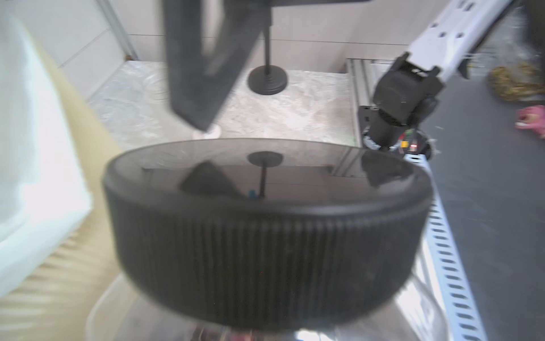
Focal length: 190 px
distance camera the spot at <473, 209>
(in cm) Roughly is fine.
Depth: 33 centimeters.
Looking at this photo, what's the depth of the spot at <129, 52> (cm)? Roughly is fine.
I'd estimate 65 centimeters.
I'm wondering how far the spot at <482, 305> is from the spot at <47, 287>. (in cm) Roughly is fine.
The distance is about 47 centimeters.
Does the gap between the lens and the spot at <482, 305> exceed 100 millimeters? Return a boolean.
true
